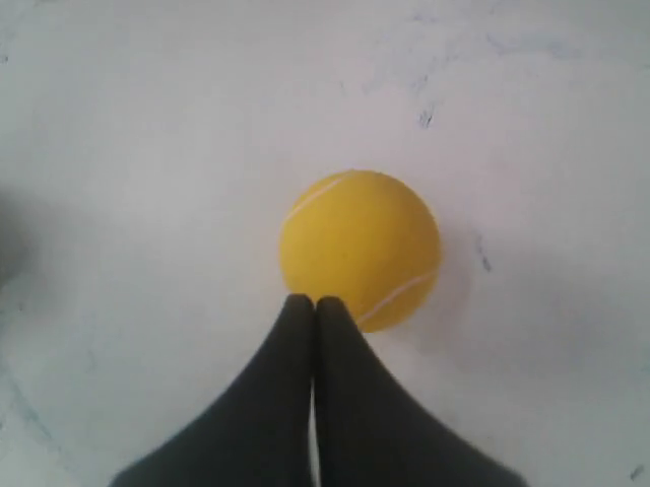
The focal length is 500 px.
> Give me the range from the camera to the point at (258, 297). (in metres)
0.208 metres
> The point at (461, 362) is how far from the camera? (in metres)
0.202 metres
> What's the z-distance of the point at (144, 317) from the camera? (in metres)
0.205 metres
